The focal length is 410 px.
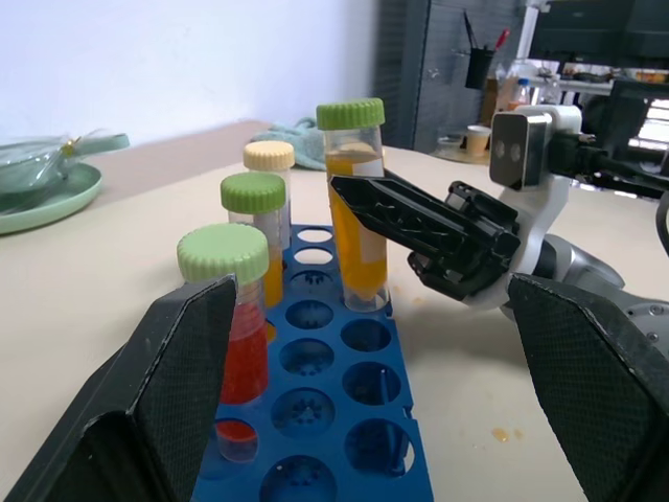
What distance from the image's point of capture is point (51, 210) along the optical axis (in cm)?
40.6

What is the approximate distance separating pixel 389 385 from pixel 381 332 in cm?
3.7

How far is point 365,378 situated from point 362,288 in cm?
5.2

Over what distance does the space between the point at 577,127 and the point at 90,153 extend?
45.4 cm

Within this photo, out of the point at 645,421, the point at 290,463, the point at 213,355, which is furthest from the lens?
the point at 290,463

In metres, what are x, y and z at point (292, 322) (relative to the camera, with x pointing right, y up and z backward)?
(-0.024, -0.039, -0.239)

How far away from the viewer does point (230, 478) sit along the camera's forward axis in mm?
150

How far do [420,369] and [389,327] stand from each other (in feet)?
0.17

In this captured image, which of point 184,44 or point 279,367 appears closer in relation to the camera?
point 279,367

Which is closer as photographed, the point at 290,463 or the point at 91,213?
the point at 290,463

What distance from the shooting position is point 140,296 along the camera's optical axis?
1.029 ft

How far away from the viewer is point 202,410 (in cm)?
7.7

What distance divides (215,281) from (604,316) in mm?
75

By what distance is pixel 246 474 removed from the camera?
151mm

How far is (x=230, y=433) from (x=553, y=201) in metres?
0.20

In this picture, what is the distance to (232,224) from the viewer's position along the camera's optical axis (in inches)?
6.71

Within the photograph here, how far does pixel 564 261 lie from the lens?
240mm

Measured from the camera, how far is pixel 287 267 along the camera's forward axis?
0.928 ft

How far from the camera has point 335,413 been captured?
0.18 metres

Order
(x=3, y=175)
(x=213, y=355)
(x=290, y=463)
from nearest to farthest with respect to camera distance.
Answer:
(x=213, y=355), (x=290, y=463), (x=3, y=175)

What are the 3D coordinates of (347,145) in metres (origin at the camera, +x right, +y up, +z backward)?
(0.007, 0.056, -0.208)

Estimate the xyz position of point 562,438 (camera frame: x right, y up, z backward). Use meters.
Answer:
(0.044, -0.036, -0.079)

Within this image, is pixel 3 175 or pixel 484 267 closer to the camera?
pixel 484 267
